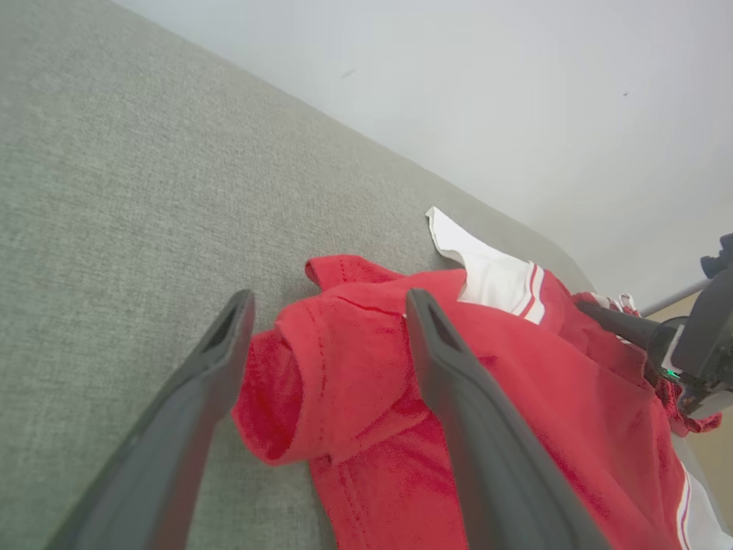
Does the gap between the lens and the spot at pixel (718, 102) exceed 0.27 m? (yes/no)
yes
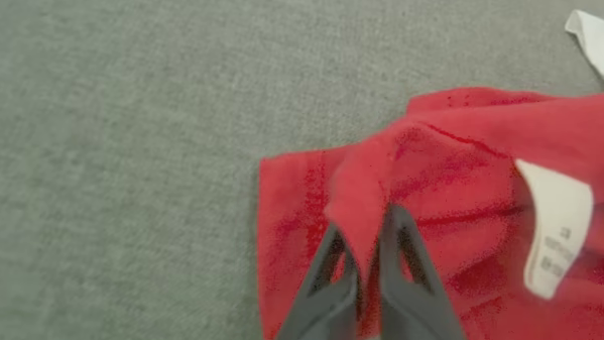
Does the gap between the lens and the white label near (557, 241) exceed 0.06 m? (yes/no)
yes
